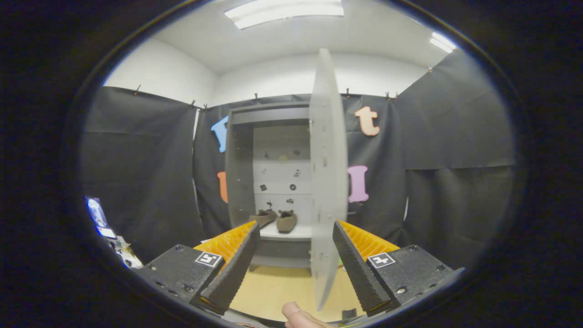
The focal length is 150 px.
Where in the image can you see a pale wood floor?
(278, 287)

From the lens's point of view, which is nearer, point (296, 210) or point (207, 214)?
point (296, 210)

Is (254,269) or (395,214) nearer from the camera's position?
(254,269)

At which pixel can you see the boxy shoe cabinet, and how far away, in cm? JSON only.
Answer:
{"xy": [268, 182], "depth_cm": 85.2}

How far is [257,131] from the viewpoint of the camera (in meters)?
0.871

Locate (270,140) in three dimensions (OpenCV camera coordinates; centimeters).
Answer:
(-15.1, -19.8, 86.5)

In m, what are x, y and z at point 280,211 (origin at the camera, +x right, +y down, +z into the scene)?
(-0.089, 0.276, 0.831)

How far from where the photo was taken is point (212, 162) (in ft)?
3.860

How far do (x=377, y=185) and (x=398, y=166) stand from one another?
0.819 ft

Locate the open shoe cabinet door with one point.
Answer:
[327,182]

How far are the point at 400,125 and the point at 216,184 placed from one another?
166.5cm

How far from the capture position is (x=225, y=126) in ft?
3.832

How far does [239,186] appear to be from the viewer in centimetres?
66.7

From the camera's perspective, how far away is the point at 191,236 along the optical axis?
3.226 ft

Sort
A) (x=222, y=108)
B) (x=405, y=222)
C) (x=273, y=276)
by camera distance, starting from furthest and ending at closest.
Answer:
(x=222, y=108), (x=405, y=222), (x=273, y=276)

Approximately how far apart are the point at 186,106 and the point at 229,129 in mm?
1001

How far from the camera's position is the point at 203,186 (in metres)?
1.147

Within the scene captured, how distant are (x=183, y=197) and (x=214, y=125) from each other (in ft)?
2.630

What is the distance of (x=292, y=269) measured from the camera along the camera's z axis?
66.4cm

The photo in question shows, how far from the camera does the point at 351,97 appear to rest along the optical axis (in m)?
1.056
